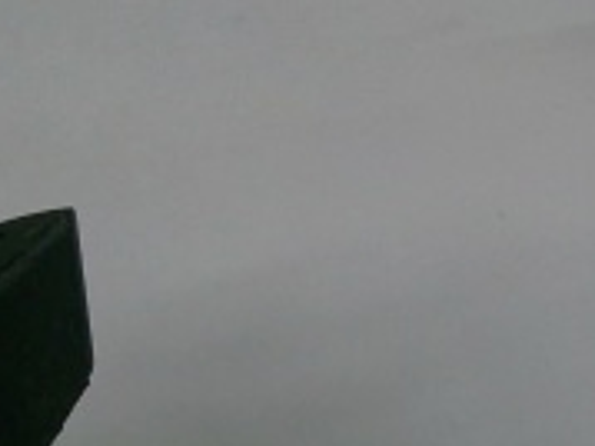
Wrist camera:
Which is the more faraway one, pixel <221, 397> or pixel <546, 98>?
pixel <546, 98>
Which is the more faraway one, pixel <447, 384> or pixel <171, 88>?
pixel <171, 88>
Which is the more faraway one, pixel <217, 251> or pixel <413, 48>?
pixel <413, 48>
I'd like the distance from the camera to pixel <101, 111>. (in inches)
8.3 in
